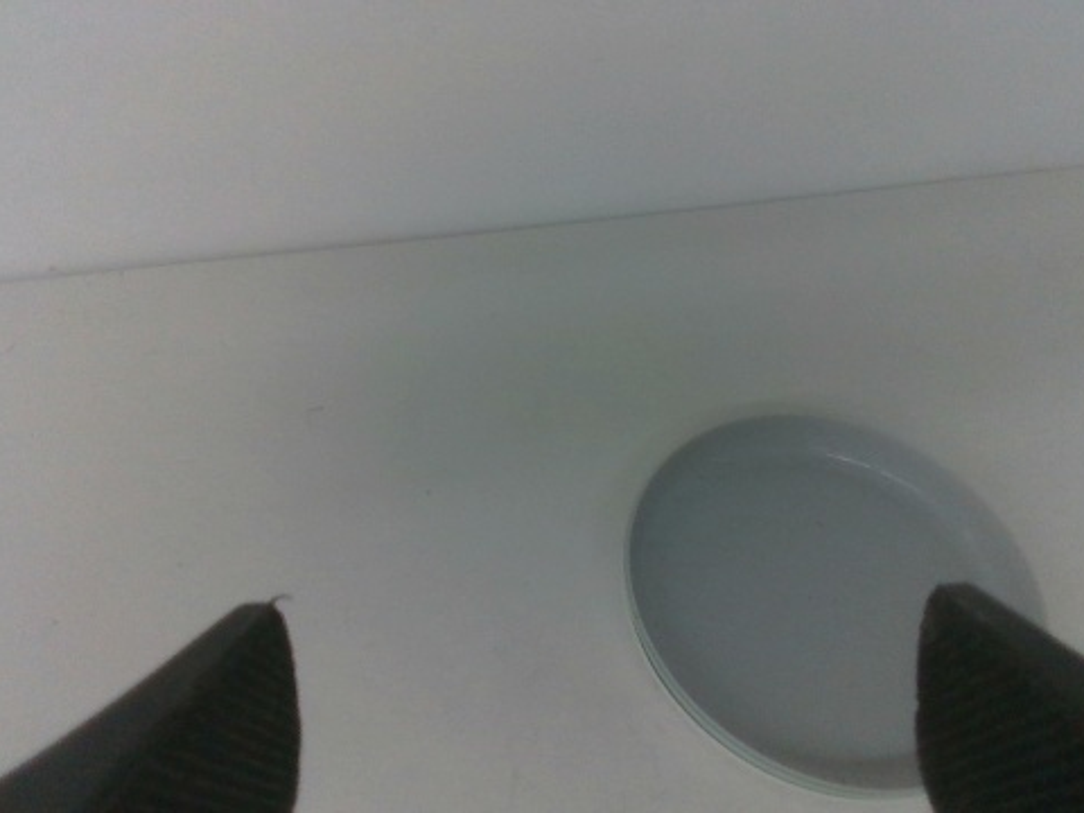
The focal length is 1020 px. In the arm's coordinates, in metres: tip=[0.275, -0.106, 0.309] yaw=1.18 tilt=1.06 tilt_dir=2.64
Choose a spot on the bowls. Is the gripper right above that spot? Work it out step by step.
Bowls: at (829, 599)
Where the gripper would land: below the picture
Offset right in the picture ≈ 0.169 m
Offset up in the picture ≈ 0.182 m
Picture right, in the arm's axes = (cos(yaw), sin(yaw)) = (cos(1.18), sin(1.18)) = (0.381, 0.925)
Picture up, in the arm's axes = (-sin(yaw), cos(yaw)) = (-0.925, 0.381)
Move = offset right × picture right + offset up × picture up = 0.169 × (0.381, 0.925) + 0.182 × (-0.925, 0.381) = (-0.104, 0.226) m
Target = tip + move = (0.275, -0.106) + (-0.104, 0.226) = (0.171, 0.120) m
Distance to move = √((-0.104)² + 0.226²) = 0.249 m
Lined up (within 0.02 m)? 0.249 ≥ 0.02, so no
